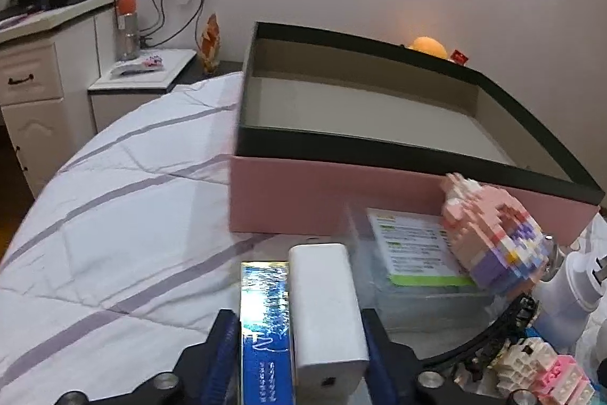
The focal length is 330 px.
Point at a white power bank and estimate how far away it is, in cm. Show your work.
Location: (329, 314)
Edges: (291, 323), (361, 317)
Span in the image = √((361 - 291)² + (323 - 317)²) = 70 px
True span ≈ 2.3 cm
Distance from the camera = focal length × true span / span in the image = 330 × 2.3 / 70 = 10.8 cm
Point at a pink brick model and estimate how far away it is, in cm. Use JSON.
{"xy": [499, 239], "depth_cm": 11.2}
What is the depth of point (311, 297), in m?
0.11
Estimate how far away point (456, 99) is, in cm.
35.0
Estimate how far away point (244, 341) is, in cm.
11.0
